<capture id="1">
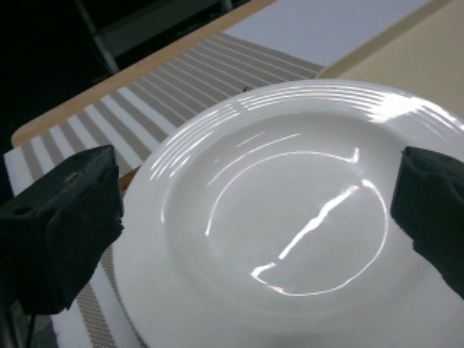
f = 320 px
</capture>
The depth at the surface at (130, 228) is 18.5 centimetres.
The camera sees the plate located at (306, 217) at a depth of 19.5 centimetres.
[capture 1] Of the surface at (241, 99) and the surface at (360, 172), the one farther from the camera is the surface at (241, 99).
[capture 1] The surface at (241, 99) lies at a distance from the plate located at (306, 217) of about 10.8 centimetres.
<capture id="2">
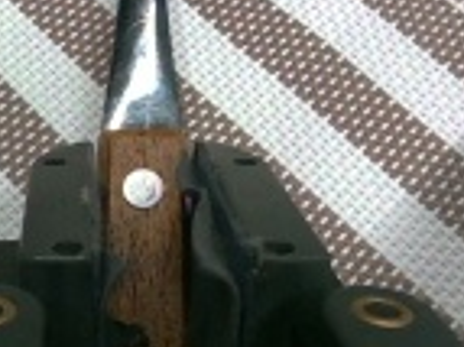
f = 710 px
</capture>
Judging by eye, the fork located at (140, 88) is 10.5 centimetres from the camera.
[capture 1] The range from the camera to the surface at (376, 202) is 18.5 centimetres.
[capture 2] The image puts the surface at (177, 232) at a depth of 9.8 centimetres.
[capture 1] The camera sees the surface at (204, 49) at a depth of 41.0 centimetres.
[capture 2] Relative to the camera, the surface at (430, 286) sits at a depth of 11.3 centimetres.
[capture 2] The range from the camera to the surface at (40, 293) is 7.5 centimetres.
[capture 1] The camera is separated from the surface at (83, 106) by 42.2 centimetres.
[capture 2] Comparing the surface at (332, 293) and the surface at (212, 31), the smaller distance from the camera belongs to the surface at (332, 293).
